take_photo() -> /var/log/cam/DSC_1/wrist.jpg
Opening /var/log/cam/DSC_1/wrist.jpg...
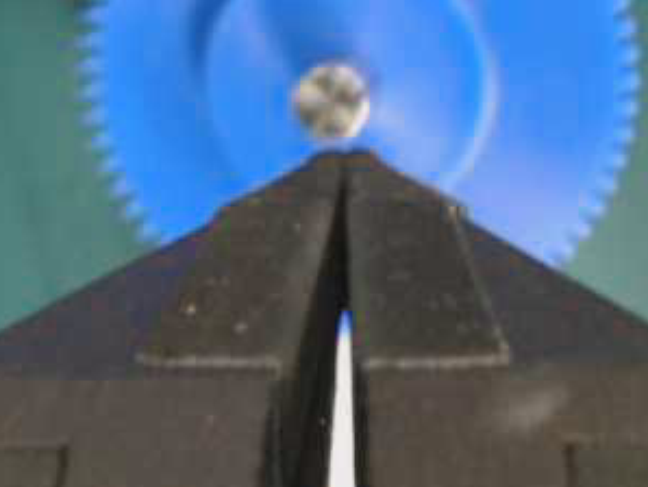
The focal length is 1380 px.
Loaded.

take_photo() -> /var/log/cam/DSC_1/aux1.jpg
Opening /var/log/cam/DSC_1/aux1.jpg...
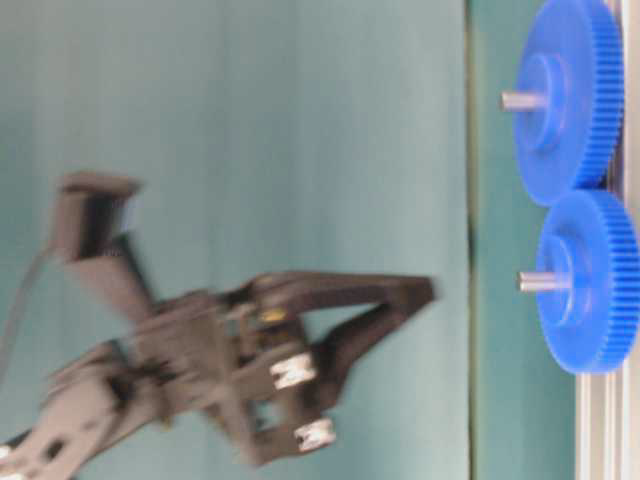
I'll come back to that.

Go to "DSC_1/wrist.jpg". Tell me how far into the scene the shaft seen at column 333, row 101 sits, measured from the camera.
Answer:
219 millimetres
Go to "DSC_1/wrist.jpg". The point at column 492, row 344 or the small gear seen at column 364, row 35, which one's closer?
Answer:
the point at column 492, row 344
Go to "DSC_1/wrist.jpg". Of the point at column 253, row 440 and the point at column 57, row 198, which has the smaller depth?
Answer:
the point at column 253, row 440
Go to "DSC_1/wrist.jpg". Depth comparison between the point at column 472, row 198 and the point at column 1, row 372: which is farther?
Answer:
the point at column 472, row 198
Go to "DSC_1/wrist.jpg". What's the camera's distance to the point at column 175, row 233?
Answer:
255 millimetres
